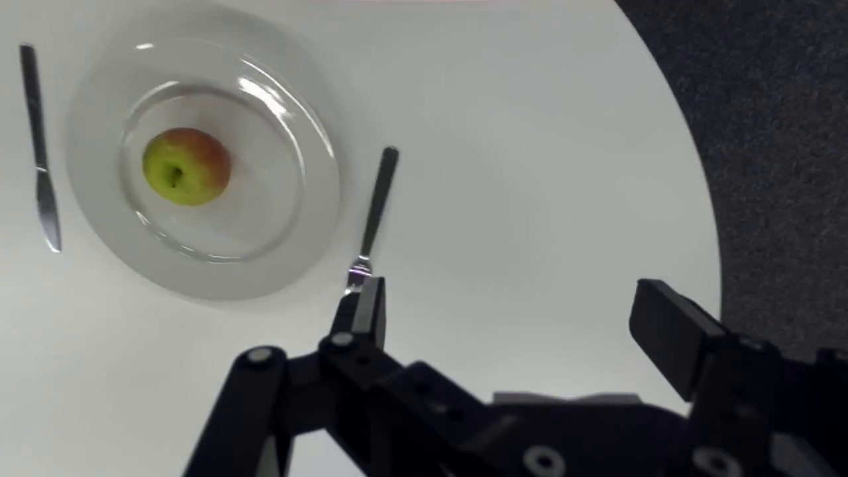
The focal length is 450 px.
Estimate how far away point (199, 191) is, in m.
0.39
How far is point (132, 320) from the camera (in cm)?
51.3
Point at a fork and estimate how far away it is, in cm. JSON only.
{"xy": [378, 205], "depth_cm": 46.5}
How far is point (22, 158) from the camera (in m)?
0.44
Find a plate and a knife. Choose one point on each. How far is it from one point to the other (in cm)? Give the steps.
Plate: at (322, 198), depth ≈ 44.5 cm
Knife: at (40, 146), depth ≈ 43.7 cm
Offset across the image ≈ 27.4 cm
Depth offset = 44.5 − 43.7 = 0.8 cm
Total distance = √(offset across the image² + depth offset²) = √(27.4² + 0.8²) = 27.4 cm
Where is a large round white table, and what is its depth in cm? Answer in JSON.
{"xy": [517, 166], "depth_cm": 45.5}
